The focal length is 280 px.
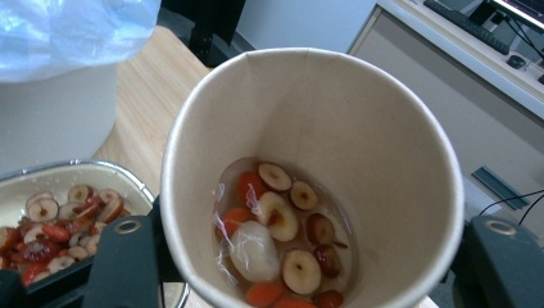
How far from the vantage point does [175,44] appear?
1.903ft

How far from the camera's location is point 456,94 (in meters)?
1.17

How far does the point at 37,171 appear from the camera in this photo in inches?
7.51

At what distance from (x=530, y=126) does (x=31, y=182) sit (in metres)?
1.42

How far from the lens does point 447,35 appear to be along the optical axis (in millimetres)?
1121

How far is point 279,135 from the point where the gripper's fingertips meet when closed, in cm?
3.0

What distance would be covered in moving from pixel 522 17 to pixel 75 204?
166.3 cm

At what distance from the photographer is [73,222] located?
0.18 metres

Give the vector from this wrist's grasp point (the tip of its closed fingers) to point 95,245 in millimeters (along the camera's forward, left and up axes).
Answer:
(58, 117, -50)

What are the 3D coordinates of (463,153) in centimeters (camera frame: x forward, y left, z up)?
(122.1, -84.8, 0.2)

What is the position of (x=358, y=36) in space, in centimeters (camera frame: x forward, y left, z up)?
(135.5, -42.5, 57.2)

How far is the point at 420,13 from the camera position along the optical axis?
1.17 meters

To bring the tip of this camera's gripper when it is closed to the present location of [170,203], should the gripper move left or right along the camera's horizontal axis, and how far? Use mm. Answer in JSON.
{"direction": "left", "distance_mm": 33}

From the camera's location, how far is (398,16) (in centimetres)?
119.5

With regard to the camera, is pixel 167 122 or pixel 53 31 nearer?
pixel 53 31

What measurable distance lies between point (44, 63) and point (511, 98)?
1374mm

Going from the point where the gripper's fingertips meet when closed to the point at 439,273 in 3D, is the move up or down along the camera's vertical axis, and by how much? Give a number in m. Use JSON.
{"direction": "down", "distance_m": 0.020}

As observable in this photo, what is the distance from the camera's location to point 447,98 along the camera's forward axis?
1.19 meters

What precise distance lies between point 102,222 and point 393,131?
0.629 feet

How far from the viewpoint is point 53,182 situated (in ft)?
0.65

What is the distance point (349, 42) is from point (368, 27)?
113mm

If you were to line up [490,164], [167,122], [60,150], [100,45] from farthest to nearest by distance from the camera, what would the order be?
[490,164] > [167,122] > [60,150] > [100,45]

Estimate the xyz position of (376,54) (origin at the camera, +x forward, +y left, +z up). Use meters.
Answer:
(1.337, -0.506, 0.478)

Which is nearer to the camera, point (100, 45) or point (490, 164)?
point (100, 45)

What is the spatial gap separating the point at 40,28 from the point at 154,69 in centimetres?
35.7

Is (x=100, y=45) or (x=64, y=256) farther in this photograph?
(x=100, y=45)

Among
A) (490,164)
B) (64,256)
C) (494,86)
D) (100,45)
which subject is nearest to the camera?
(64,256)
